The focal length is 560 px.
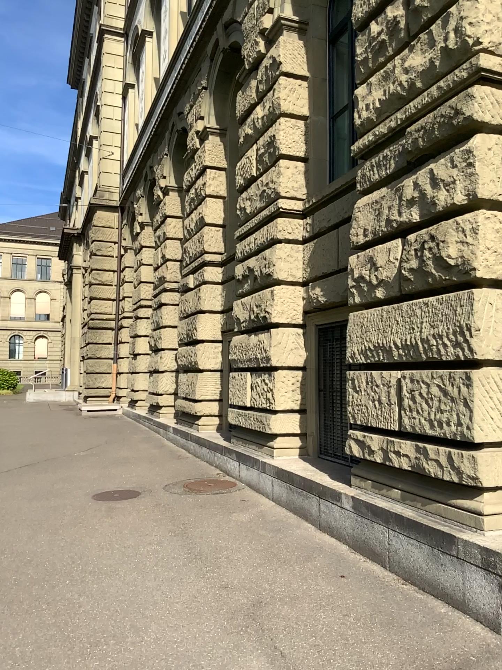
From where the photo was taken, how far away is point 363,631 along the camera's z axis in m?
3.09

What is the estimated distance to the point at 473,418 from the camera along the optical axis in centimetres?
338

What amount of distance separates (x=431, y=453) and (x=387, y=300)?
120cm

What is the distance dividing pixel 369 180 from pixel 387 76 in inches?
33.8

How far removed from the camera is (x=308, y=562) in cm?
399

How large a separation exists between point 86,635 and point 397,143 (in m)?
3.99

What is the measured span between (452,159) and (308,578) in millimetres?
2985

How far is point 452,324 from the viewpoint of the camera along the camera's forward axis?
3596 mm

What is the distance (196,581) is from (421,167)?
331 centimetres

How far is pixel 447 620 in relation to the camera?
3219mm

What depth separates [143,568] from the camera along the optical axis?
12.8 feet

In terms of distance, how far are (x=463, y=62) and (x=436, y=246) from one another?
125 centimetres

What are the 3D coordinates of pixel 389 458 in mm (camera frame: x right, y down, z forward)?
(1060, 988, 4227)

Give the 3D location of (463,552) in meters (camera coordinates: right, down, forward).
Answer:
(1.27, 1.34, 3.32)

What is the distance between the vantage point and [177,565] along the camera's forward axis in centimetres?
394

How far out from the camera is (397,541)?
3863mm

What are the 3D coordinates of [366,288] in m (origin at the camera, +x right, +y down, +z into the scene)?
(0.96, -0.33, 4.61)

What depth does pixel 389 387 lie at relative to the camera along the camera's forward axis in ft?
13.8
